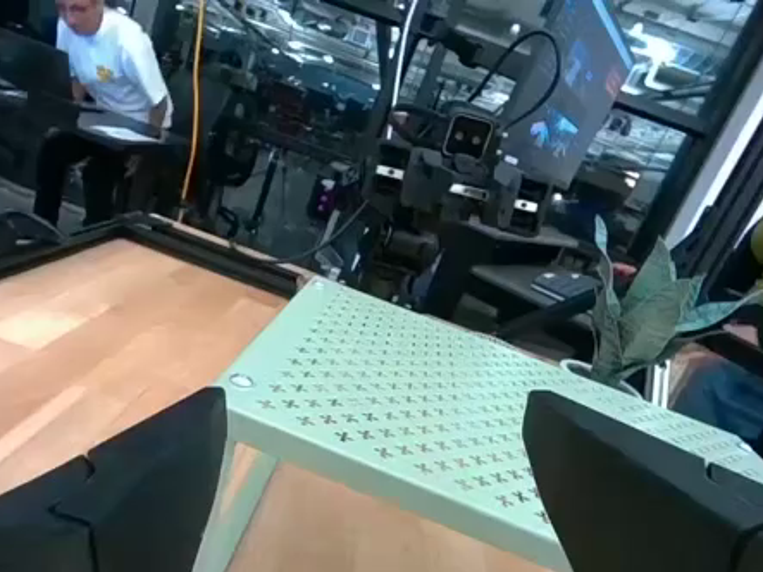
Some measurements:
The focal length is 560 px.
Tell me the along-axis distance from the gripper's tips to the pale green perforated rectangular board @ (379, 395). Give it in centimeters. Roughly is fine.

13 centimeters forward.

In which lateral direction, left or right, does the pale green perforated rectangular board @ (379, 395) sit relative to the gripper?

The answer is right.

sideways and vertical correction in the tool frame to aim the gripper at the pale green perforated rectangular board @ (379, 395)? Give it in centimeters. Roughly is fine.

It's 2 centimeters right and 7 centimeters down in the gripper's frame.

